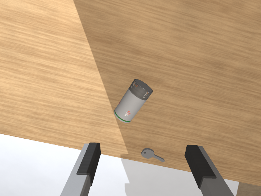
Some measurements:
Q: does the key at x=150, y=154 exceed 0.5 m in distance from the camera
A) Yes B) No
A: B
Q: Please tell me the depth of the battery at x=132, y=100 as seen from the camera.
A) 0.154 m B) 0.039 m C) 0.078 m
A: A
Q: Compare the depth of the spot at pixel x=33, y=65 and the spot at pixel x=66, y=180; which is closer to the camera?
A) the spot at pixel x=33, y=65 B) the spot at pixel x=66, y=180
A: A
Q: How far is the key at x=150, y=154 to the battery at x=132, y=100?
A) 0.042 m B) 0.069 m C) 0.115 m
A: C
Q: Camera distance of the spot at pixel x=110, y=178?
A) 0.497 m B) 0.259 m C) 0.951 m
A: B
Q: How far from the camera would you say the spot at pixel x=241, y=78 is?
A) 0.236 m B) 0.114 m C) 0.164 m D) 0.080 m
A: C
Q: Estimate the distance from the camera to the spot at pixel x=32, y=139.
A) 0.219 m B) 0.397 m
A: A
